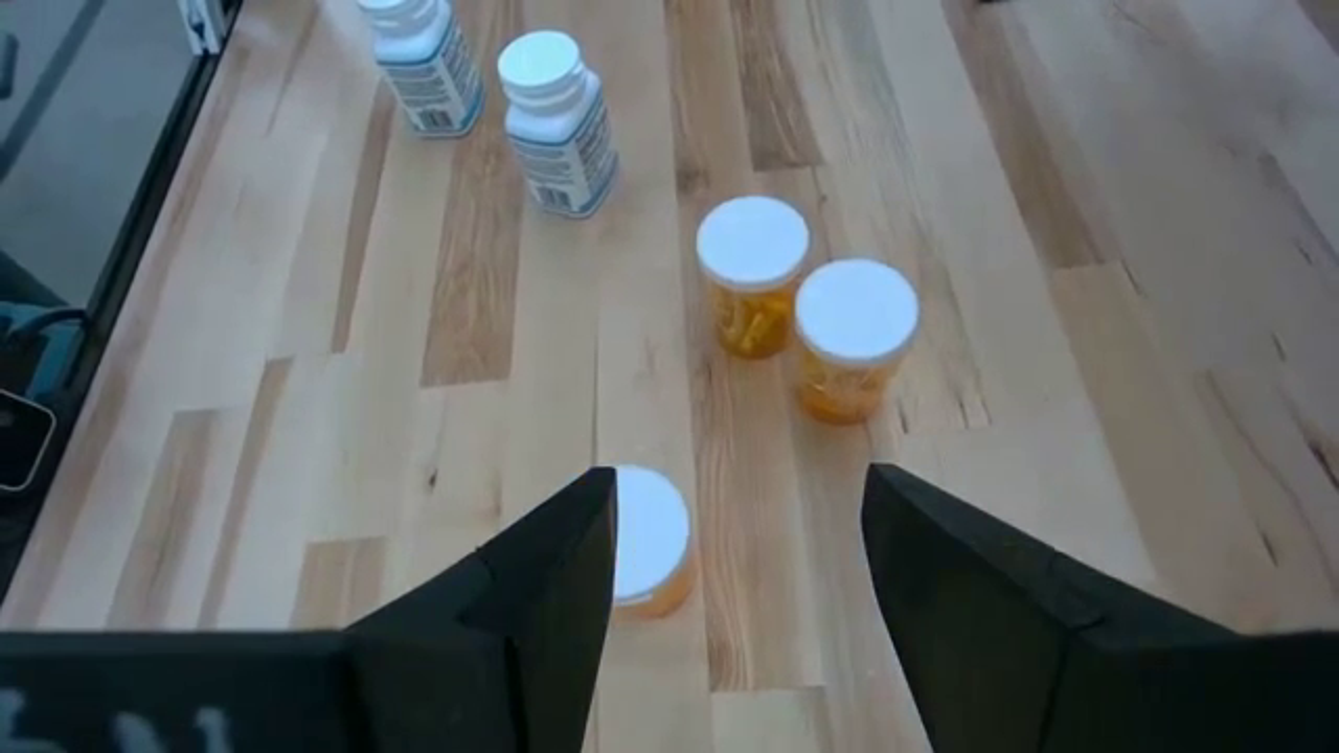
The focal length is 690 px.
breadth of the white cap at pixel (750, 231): 0.044m
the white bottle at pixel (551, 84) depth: 0.312m
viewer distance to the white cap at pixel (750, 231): 0.278m
